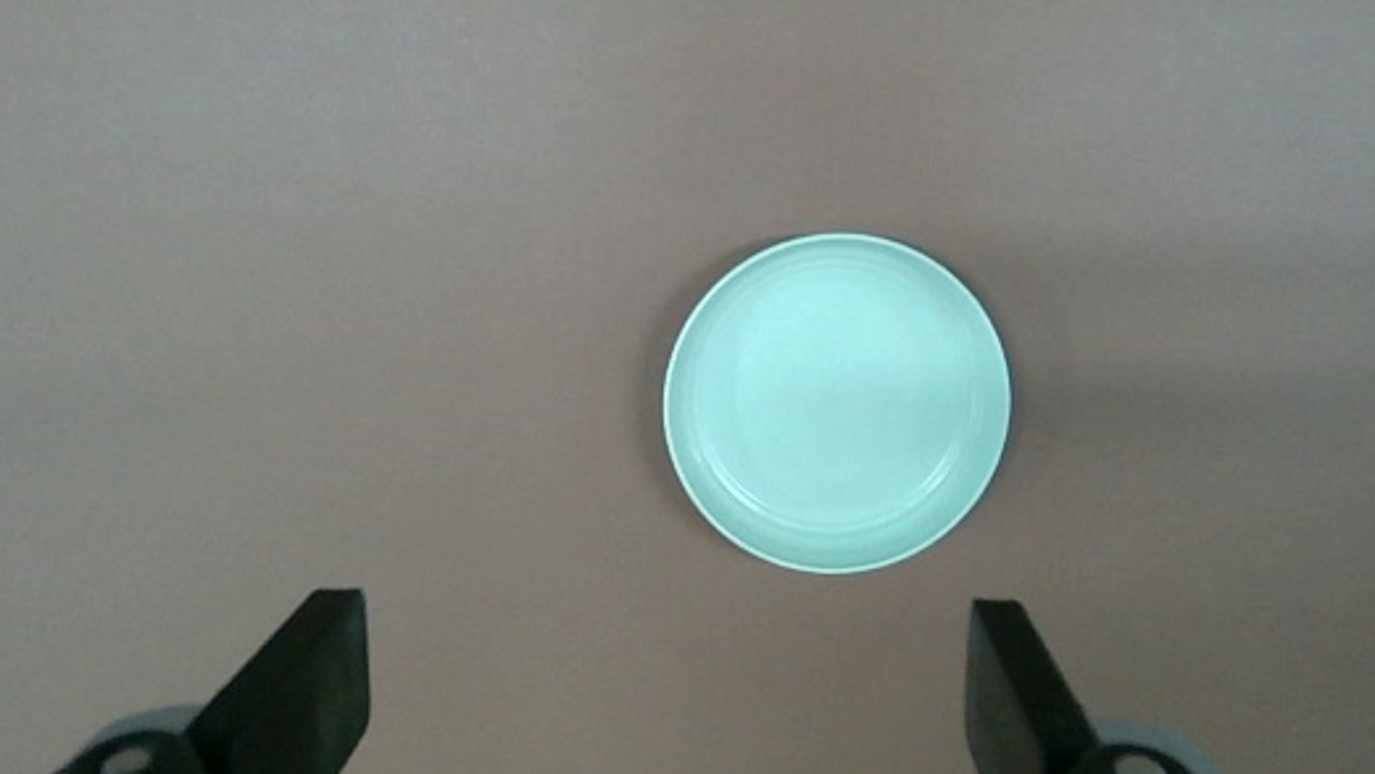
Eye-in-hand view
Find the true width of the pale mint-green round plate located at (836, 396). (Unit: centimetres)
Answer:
19.9 centimetres
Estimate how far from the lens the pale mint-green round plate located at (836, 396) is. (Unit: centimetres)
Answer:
60.6 centimetres
